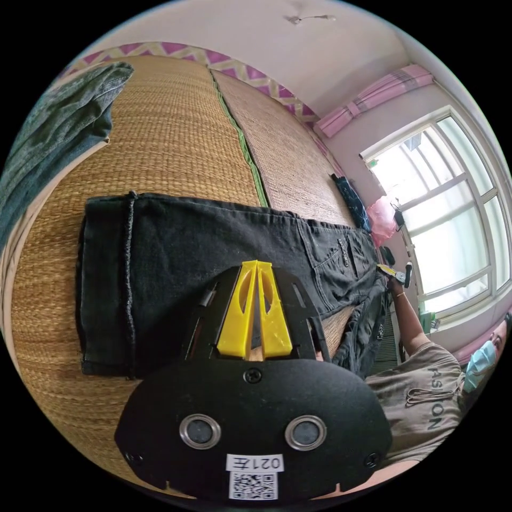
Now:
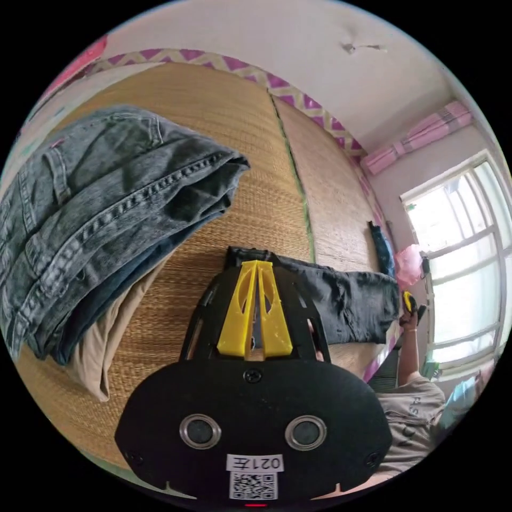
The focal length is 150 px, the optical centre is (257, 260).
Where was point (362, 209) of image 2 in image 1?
[321, 163]
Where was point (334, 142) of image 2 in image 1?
[283, 108]
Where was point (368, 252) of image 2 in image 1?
[336, 201]
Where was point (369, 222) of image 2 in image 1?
[332, 175]
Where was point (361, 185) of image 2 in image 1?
[317, 145]
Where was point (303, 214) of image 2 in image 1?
[242, 147]
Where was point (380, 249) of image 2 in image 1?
[349, 199]
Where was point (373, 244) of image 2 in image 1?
[339, 194]
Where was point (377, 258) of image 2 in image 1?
[348, 208]
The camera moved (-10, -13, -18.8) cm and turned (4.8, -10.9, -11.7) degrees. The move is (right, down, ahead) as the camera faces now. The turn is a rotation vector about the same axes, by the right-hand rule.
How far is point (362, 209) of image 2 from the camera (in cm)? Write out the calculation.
Match in image 1: (321, 163)
Lens distortion: too large to triangulate
Depth by eye ≈ 123.8 cm
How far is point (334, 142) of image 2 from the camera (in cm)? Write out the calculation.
Match in image 1: (283, 108)
Lens distortion: too large to triangulate
Depth by eye ≈ 169.1 cm
